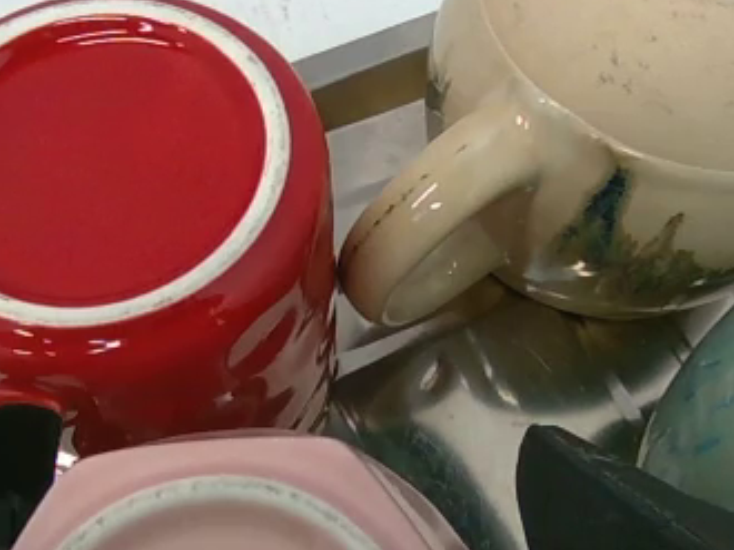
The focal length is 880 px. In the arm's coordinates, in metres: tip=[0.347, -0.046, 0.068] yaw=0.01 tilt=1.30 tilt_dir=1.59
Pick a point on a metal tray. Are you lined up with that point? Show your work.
Metal tray: at (441, 395)
Spot straight below the gripper: (266, 530)
Offset right in the picture ≈ 0.045 m
Offset up in the picture ≈ 0.035 m
Picture right, in the arm's axes = (cos(yaw), sin(yaw)) = (cos(0.01), sin(0.01)) = (1.000, 0.010)
Picture up, in the arm's axes = (-sin(yaw), cos(yaw)) = (-0.010, 1.000)
Move = offset right · picture right + offset up · picture up = 0.045 · (1.000, 0.010) + 0.035 · (-0.010, 1.000) = (0.045, 0.035) m
New position = tip + move = (0.347, -0.046) + (0.045, 0.035) = (0.392, -0.011) m
Length of the move = √(0.045² + 0.035²) = 0.057 m
Lined up (within 0.02 m)? 0.057 ≥ 0.02, so no
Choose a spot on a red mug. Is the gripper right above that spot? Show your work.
Red mug: at (105, 239)
Spot straight below the gripper: (266, 530)
Offset right in the picture ≈ -0.024 m
Offset up in the picture ≈ 0.030 m
Picture right, in the arm's axes = (cos(yaw), sin(yaw)) = (cos(0.01), sin(0.01)) = (1.000, 0.010)
Picture up, in the arm's axes = (-sin(yaw), cos(yaw)) = (-0.010, 1.000)
Move = offset right · picture right + offset up · picture up = -0.024 · (1.000, 0.010) + 0.030 · (-0.010, 1.000) = (-0.024, 0.030) m
New position = tip + move = (0.347, -0.046) + (-0.024, 0.030) = (0.323, -0.016) m
Length of the move = √((-0.024)² + 0.030²) = 0.038 m
Lined up (within 0.02 m)? 0.038 ≥ 0.02, so no
